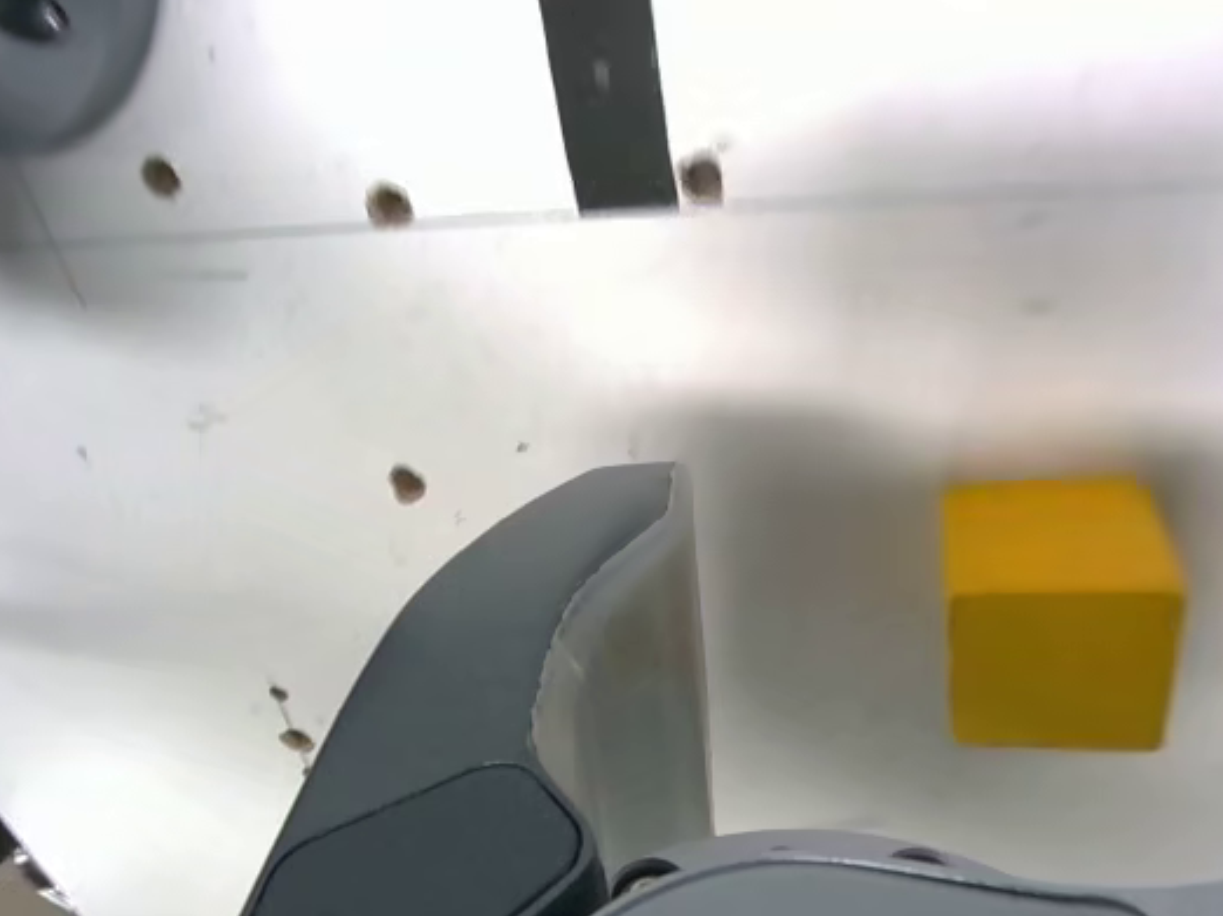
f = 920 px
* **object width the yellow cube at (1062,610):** 4 cm
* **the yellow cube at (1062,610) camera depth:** 16 cm
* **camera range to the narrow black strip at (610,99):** 16 cm
